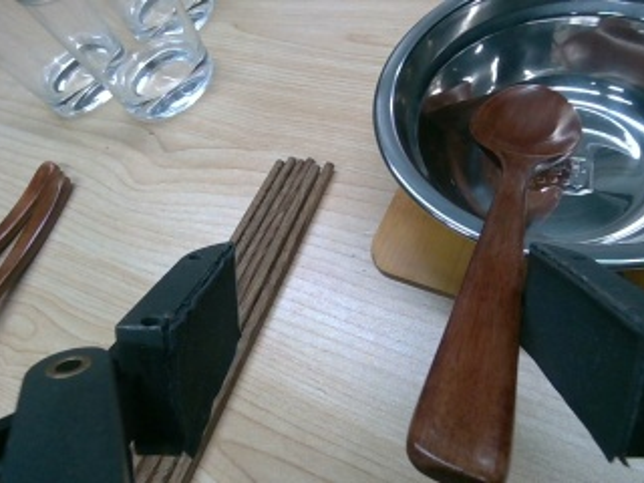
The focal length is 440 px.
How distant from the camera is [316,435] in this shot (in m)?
0.160

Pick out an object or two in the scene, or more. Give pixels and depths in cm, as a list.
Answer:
- mat (409, 250): 18.0 cm
- bowl (620, 216): 15.7 cm

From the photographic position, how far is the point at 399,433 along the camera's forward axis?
151 mm

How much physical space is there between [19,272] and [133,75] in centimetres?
12.5

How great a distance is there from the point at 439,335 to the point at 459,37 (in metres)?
0.123

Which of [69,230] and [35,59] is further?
[35,59]

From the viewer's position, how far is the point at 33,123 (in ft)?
1.036

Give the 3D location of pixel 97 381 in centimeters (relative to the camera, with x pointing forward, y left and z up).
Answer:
(6.3, 3.2, -2.0)

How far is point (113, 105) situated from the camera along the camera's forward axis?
299mm

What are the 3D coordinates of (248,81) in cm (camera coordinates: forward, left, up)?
(26.9, 4.5, 9.8)

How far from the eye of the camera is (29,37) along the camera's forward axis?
0.258 meters

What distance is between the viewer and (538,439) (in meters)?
0.138

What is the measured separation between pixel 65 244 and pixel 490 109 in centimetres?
22.9

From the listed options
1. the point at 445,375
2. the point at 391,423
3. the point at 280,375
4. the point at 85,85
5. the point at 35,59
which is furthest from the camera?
the point at 85,85

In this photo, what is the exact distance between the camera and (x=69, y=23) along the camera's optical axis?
217 millimetres

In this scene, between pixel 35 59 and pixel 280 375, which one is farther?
pixel 35 59

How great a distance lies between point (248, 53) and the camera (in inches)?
11.17

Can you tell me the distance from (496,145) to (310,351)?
10.7 cm
